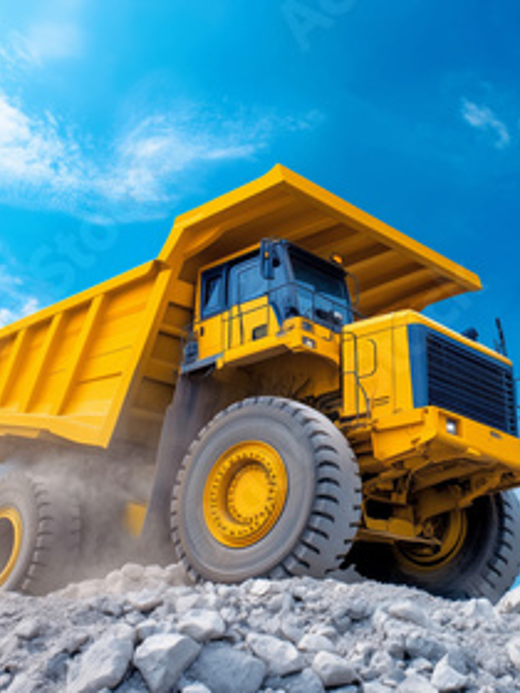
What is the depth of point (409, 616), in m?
5.230
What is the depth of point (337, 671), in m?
4.445
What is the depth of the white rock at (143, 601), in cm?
541.4
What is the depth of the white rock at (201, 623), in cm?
457.8
